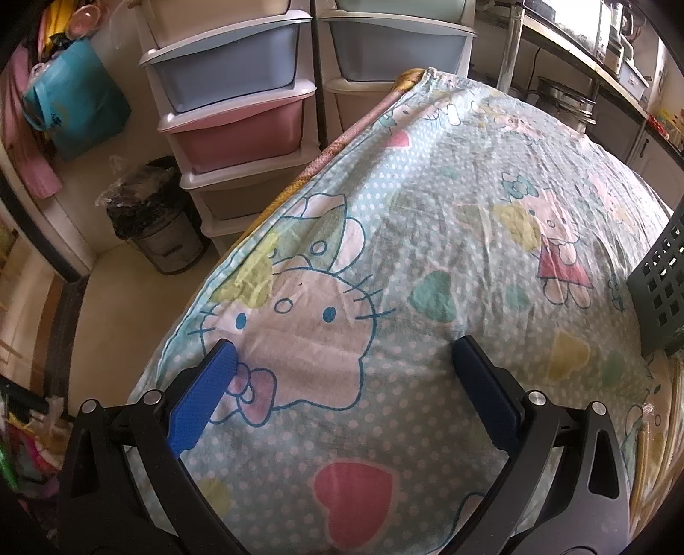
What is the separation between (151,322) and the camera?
0.753 m

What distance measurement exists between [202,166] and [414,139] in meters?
0.513

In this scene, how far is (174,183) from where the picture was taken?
620mm

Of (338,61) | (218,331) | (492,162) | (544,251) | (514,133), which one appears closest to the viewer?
(218,331)

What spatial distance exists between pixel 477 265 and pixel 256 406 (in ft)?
0.408

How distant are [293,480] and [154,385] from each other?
0.241 ft

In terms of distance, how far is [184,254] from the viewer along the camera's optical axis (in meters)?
0.790

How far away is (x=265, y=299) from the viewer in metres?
0.116

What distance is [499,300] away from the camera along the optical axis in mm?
113

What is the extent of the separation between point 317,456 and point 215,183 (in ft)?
1.942

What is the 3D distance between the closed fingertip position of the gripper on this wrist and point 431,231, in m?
0.077

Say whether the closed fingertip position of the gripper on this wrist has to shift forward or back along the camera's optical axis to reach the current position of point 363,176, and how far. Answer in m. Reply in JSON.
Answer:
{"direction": "forward", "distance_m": 0.024}

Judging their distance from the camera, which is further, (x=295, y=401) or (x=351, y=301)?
(x=351, y=301)

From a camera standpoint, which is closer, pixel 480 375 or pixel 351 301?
pixel 480 375

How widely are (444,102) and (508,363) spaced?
0.263 metres

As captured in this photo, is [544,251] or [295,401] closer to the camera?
[295,401]

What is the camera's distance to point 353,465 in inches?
3.08

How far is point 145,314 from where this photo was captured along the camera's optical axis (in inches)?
30.30

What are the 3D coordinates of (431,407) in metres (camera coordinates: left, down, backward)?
(-0.035, 0.053, -0.089)

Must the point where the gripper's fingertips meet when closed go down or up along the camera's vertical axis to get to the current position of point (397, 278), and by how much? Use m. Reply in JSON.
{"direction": "up", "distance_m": 0.032}

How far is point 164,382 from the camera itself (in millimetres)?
91

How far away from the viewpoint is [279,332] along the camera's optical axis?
0.108 meters

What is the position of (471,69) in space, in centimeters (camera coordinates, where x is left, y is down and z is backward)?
(-42.6, -66.4, -59.1)

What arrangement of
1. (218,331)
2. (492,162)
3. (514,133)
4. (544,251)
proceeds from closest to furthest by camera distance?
1. (218,331)
2. (544,251)
3. (492,162)
4. (514,133)

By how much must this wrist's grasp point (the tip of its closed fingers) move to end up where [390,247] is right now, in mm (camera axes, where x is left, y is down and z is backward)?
(-25, -47, -2)

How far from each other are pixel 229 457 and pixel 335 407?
4.8 centimetres

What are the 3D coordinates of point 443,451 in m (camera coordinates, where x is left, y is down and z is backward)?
(-0.039, 0.069, -0.079)
